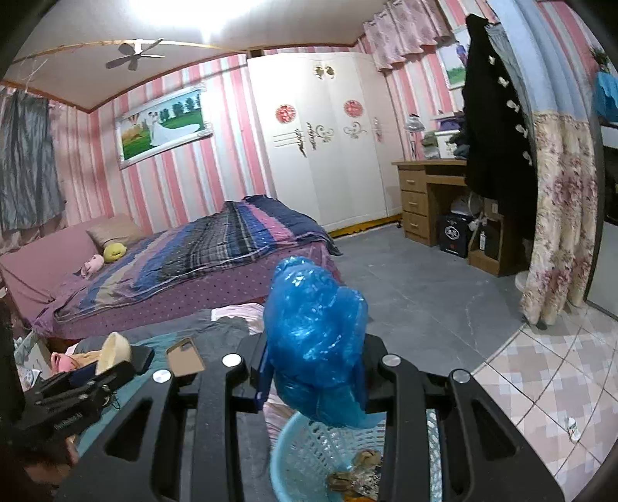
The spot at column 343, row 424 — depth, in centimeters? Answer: 9 cm
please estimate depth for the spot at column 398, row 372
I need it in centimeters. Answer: 7 cm
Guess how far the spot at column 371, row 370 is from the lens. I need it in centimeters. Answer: 8 cm
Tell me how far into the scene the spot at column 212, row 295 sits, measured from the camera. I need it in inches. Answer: 39 in
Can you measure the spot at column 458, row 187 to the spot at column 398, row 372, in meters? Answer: 2.05 m
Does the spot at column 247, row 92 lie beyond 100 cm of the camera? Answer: Yep
